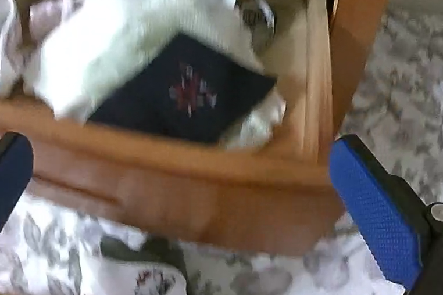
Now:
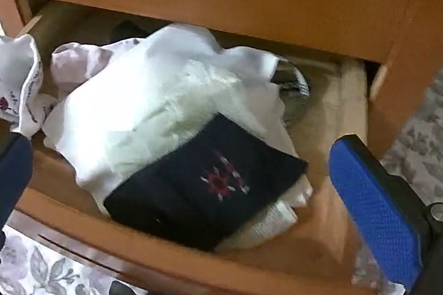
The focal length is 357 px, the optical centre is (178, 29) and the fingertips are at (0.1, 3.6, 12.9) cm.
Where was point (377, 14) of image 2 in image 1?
out of view
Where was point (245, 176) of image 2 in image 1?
[212, 88]
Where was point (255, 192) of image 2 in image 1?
[223, 104]
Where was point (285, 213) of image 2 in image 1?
[258, 127]
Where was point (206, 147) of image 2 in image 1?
[171, 62]
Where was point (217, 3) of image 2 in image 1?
out of view
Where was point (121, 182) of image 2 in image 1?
[94, 111]
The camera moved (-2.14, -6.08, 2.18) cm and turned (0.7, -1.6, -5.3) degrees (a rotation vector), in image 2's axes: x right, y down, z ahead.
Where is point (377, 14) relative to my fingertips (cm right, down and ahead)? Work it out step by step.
Same point in image 1: out of view, so can't triangulate
Depth ≈ 24.3 cm
Right of the camera ≈ 15.2 cm
Down from the camera ≈ -1.1 cm
From the fingertips = (right, down, depth) − fingertips = (15.2, -1.1, 24.3) − (0.1, 3.6, 12.9) = (15.1, -4.7, 11.4) cm
Between the fingers? no
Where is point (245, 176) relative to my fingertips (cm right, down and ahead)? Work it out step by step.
Same point in image 1: (212, 88)
Lens distortion: too large to triangulate
Depth ≈ 25.7 cm
Right of the camera ≈ 5.2 cm
Down from the camera ≈ 11.4 cm
From the fingertips = (right, down, depth) − fingertips = (5.2, 11.4, 25.7) − (0.1, 3.6, 12.9) = (5.1, 7.8, 12.8) cm
Between the fingers? no
